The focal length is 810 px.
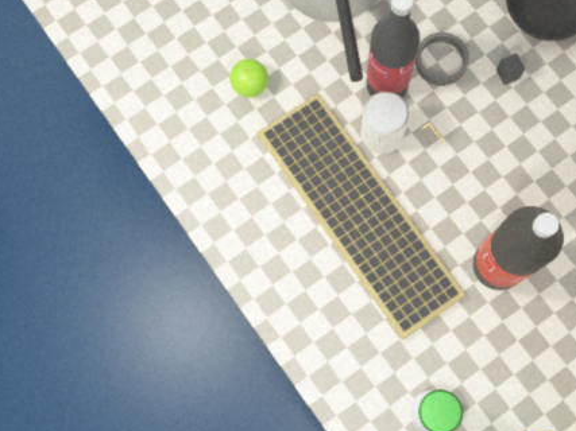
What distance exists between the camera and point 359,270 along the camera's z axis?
53.09 inches

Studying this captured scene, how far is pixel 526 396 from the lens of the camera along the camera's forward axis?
130.1cm

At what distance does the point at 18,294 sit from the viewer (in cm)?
205.6

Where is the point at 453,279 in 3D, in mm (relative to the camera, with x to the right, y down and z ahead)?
(275, 106, 1337)

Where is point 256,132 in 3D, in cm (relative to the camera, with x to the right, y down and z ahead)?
(-5.3, -14.4, 141.4)

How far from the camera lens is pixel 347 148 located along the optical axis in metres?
1.395

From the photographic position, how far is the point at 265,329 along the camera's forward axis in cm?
134.7

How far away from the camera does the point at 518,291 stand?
1.341 meters

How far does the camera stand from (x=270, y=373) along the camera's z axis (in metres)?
1.980

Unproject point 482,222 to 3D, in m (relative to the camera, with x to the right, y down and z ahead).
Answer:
(0.331, 0.013, 1.371)

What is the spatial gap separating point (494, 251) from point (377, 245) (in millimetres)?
230

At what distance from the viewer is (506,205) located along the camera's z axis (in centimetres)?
137.6

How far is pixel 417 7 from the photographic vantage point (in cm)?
146.9
